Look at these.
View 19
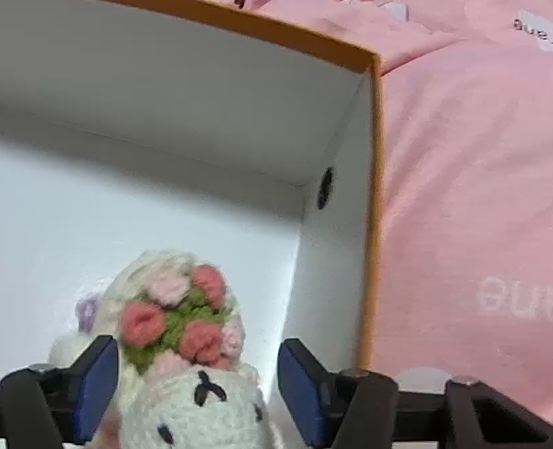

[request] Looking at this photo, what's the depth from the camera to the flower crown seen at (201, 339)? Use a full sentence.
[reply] The camera is separated from the flower crown seen at (201, 339) by 18.4 cm.
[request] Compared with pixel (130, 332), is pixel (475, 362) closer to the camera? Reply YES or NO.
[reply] NO
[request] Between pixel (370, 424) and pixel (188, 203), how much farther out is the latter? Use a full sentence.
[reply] The depth of pixel (188, 203) exceeds that of pixel (370, 424) by 21.4 cm.
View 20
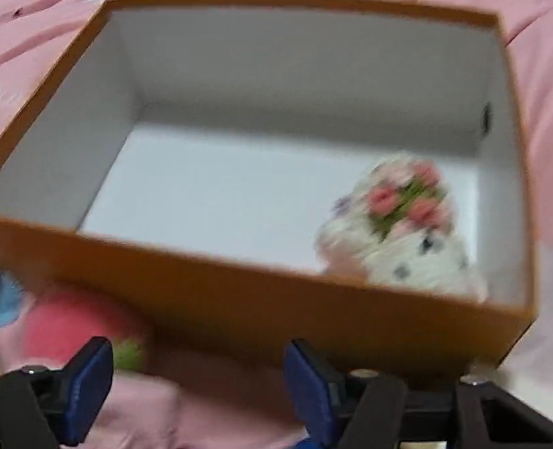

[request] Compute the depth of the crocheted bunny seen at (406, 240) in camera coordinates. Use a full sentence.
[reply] The depth at the crocheted bunny seen at (406, 240) is 25.2 cm.
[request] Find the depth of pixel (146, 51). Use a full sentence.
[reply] Along the camera's viewing axis, pixel (146, 51) is 39.1 cm out.
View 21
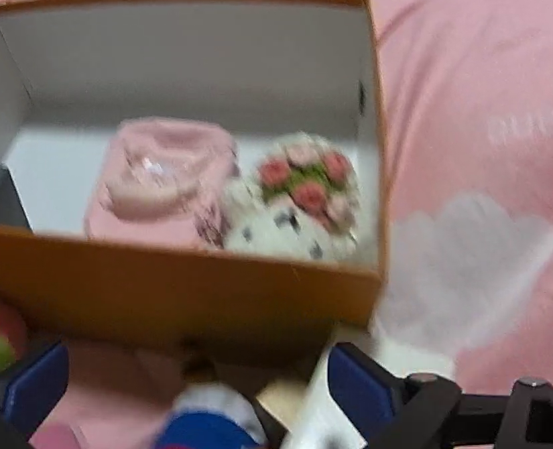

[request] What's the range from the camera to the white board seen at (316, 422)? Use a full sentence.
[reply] From where the picture was taken, the white board seen at (316, 422) is about 19.4 cm away.
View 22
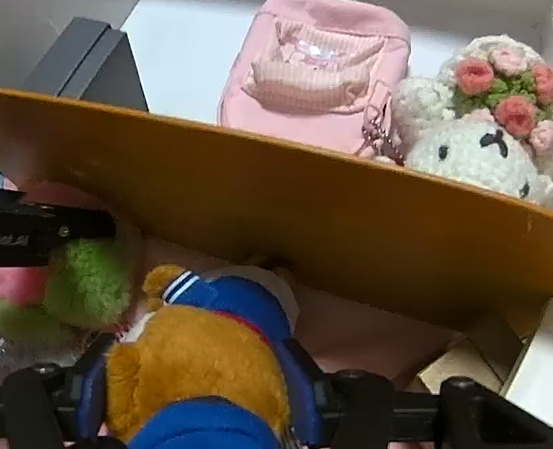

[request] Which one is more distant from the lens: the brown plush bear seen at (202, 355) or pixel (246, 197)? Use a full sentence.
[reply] Comparing how far the brown plush bear seen at (202, 355) and pixel (246, 197) are from the camera, the farther is pixel (246, 197).
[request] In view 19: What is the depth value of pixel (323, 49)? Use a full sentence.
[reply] In camera coordinates, pixel (323, 49) has a depth of 22.5 cm.
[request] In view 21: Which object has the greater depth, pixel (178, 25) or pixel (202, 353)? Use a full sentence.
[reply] Comparing pixel (202, 353) and pixel (178, 25), the more distant object is pixel (178, 25).
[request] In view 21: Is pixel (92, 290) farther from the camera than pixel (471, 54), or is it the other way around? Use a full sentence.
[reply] Of pixel (92, 290) and pixel (471, 54), the more remote from the camera is pixel (471, 54).
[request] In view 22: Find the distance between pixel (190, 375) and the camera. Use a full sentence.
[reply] Pixel (190, 375) appears at a camera distance of 11.6 cm.
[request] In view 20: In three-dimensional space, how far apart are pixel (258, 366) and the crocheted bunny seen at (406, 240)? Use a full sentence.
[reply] The distance separating pixel (258, 366) and the crocheted bunny seen at (406, 240) is roughly 11.7 cm.
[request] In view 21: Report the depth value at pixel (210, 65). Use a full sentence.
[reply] The camera is separated from pixel (210, 65) by 37.2 cm.
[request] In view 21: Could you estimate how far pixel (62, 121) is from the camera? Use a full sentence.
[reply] Pixel (62, 121) is at a depth of 41.0 cm.
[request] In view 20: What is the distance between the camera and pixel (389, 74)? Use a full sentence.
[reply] Looking through the camera, pixel (389, 74) is about 35.7 cm away.
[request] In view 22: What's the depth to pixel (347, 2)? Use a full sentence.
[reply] Pixel (347, 2) sits 26.5 cm from the camera.
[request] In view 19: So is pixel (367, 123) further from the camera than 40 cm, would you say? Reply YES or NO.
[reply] NO
